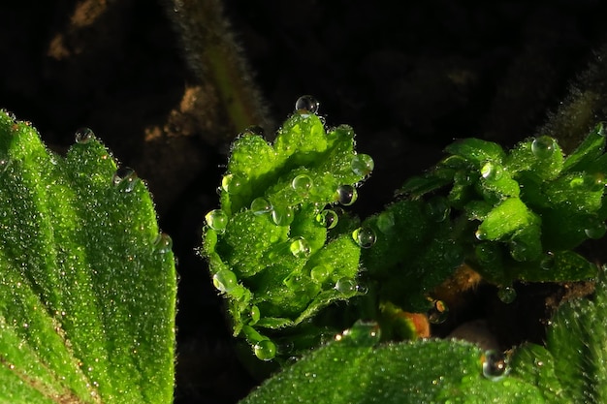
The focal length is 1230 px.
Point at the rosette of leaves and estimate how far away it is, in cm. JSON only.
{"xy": [286, 228], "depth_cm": 8.8}
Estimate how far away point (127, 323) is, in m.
0.086
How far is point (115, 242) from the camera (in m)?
0.086
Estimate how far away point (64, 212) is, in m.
0.088
